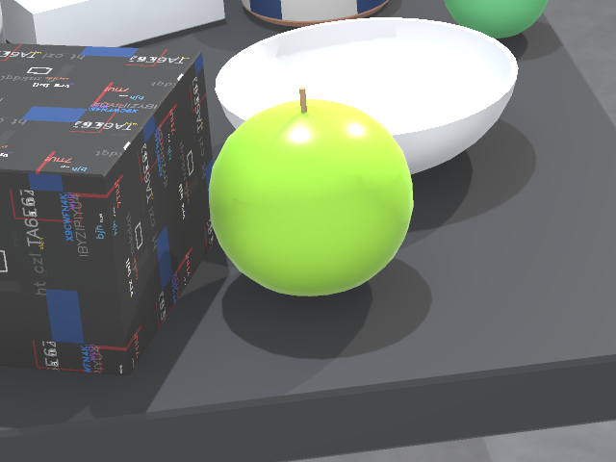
> Not the pixel distance, the real one: how far is the point at 155,246 from the bowl at 382,79? (Unit: cm) Digits only.
22.4
> Is the point at 32,425 or is the bowl at 382,79 the farther one from the camera?
bowl at 382,79
> Distance from the point at 32,425 to the point at 179,189? (Unit: cm) Digits only.
12.6
> Can you estimate how far the point at 343,143 is from the point at 530,123? (Unit: cm) Digits only.
19.7
> How far is the point at 432,233 from the point at 38,48? (Unit: cm) Digits only.
18.6
